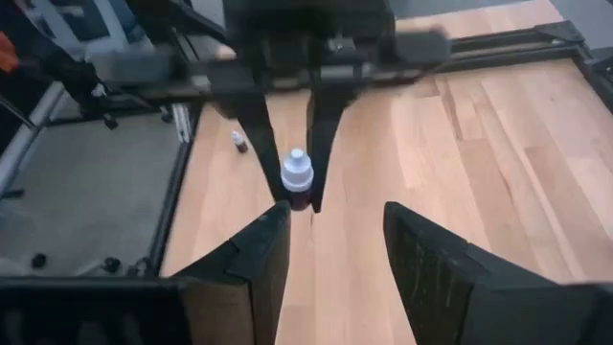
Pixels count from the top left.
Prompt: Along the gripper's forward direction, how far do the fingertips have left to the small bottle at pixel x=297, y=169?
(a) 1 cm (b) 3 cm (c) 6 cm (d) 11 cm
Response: (c)

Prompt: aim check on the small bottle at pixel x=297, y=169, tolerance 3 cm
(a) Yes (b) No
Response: (a)

